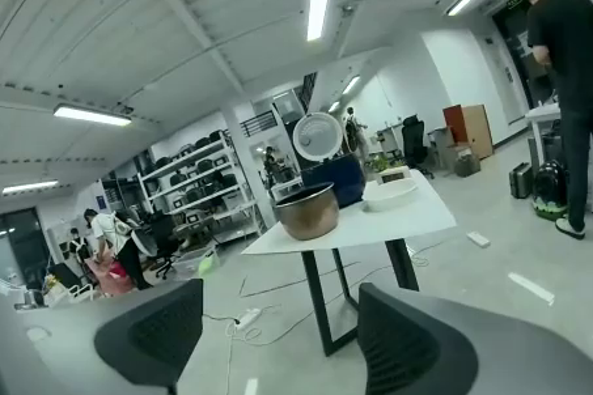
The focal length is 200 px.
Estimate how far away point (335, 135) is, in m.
1.035
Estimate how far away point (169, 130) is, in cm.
387.1
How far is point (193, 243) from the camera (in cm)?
362.1
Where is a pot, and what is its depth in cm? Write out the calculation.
Pixel: (306, 209)
Endpoints: (283, 226), (336, 199)
Size in the image = √((336 − 283)² + (226 − 199)²) = 59 px
Physical size ≈ 19.5 cm
Depth = focal length × physical size ÷ size in the image = 200 × 19.5 ÷ 59 = 66.1 cm
